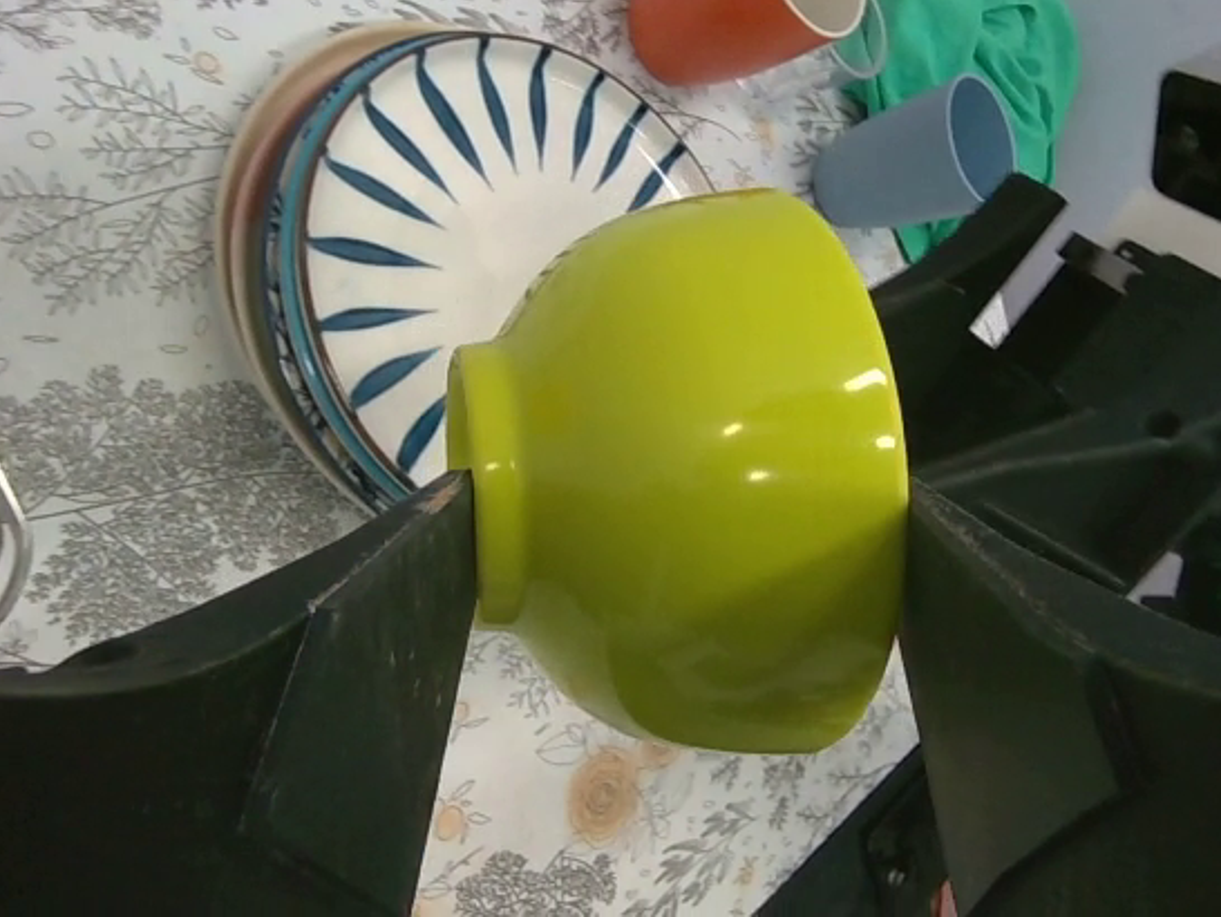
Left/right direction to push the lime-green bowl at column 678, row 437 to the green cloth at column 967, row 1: right.
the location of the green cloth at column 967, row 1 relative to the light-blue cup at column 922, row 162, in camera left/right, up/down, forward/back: 51 millimetres to the right, 126 millimetres up and 81 millimetres forward
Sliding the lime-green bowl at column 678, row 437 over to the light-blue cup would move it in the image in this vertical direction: up.
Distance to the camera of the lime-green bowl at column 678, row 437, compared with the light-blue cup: closer.
